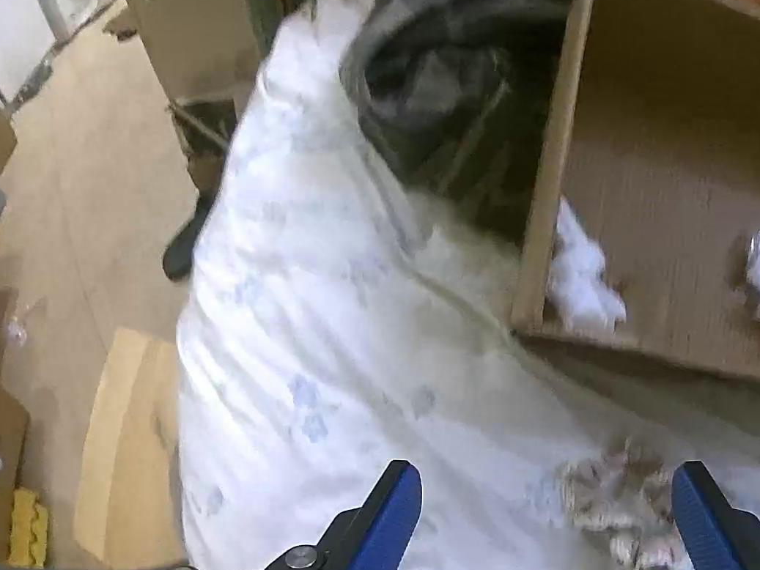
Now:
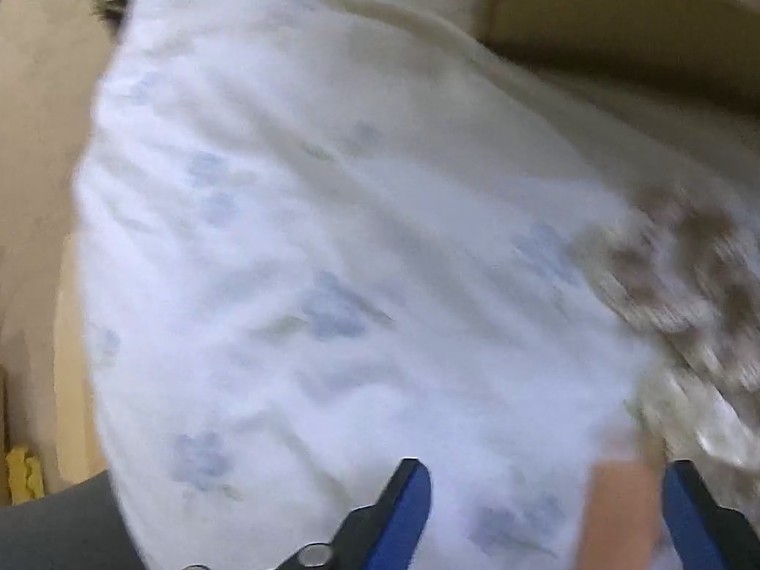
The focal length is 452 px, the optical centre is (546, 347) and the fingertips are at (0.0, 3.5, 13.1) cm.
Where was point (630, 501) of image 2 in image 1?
out of view
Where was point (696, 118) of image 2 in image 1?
[664, 391]
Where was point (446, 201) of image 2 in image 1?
[481, 454]
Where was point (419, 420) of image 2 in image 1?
out of view
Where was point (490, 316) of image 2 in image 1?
[506, 536]
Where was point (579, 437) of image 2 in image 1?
out of view
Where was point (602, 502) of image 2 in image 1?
out of view
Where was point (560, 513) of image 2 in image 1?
out of view
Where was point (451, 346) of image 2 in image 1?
[478, 551]
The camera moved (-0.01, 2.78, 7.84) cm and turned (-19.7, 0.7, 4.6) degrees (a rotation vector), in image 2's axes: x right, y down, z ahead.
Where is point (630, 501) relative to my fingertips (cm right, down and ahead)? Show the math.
In image 1: out of view, so can't triangulate
Depth ≈ 15.3 cm
Right of the camera ≈ 3.0 cm
Down from the camera ≈ 5.5 cm
Offset = (right, down, depth) - fingertips = (3.0, 5.5, 15.3) - (0.0, 3.5, 13.1) = (3.0, 2.0, 2.2) cm
Would the fingertips close on that exact spot? no
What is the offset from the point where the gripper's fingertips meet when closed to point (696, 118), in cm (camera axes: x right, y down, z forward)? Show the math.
In image 1: (664, 391)
Lens distortion: too large to triangulate
Depth ≈ 16.0 cm
Right of the camera ≈ 6.1 cm
Down from the camera ≈ -9.3 cm
Offset = (right, down, depth) - fingertips = (6.1, -9.3, 16.0) - (0.0, 3.5, 13.1) = (6.1, -12.8, 2.9) cm
Would the fingertips close on that exact spot? no
